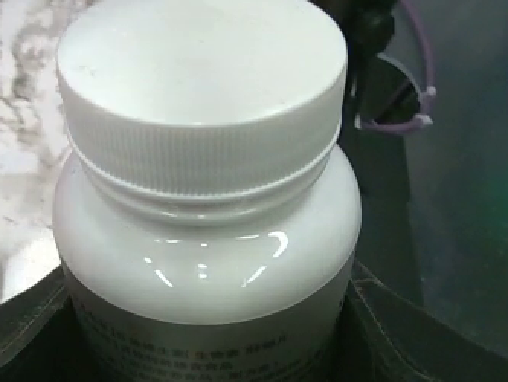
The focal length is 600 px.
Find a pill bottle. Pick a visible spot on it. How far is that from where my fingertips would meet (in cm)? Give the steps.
Where the fingertips would meet: pixel (216, 260), depth ≈ 14.9 cm
Pill bottle: pixel (200, 162), depth ≈ 6.9 cm
Ahead = object depth − fingertip depth = 6.9 − 14.9 = -8.0 cm
Right of the fingertips ≈ 0.2 cm
Down from the fingertips ≈ -2.1 cm
Total distance = √(ahead² + right² + down²) = √((-8.0)² + 0.2² + (-2.1)²) = 8.3 cm
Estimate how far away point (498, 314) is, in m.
0.443
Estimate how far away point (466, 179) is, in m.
0.506
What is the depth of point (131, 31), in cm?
8.0
